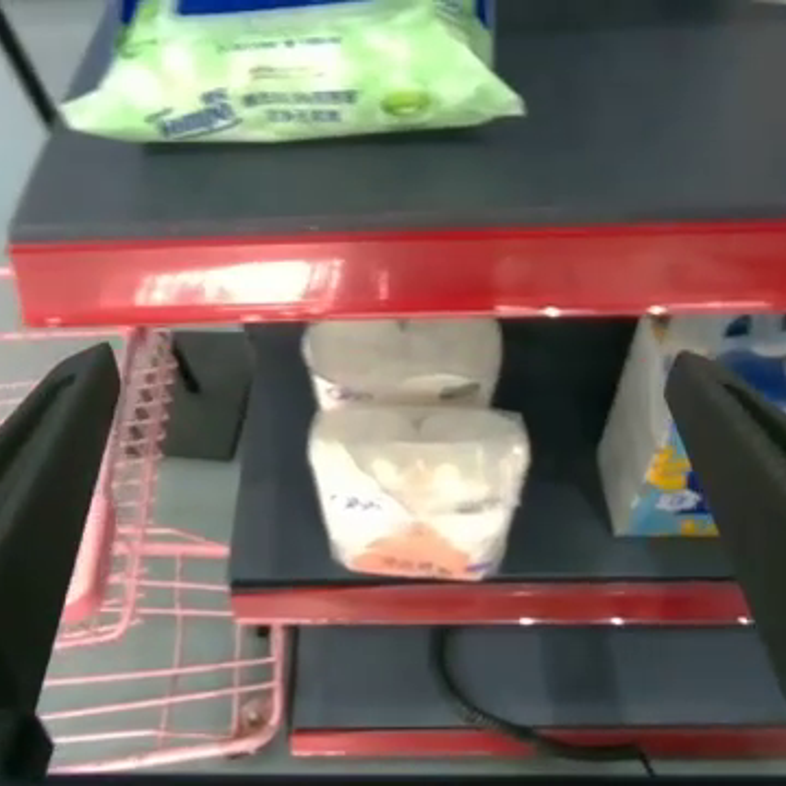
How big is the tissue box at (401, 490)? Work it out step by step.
Real span ≈ 16.0 cm
Edge pixels: (317, 486), (517, 497)
Span in pixels = √((517 - 317)² + (497 - 486)²) = 200 px
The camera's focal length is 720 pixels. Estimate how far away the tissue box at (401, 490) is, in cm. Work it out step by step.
Depth = focal length × real span / span in pixels = 720 × 16.0 / 200 = 57.6 cm
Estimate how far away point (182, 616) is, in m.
1.182
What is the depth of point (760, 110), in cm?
33.7
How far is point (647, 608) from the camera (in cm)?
67.7
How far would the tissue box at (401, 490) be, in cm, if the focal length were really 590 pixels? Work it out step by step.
Depth = focal length × real span / span in pixels = 590 × 16.0 / 200 = 47.2 cm
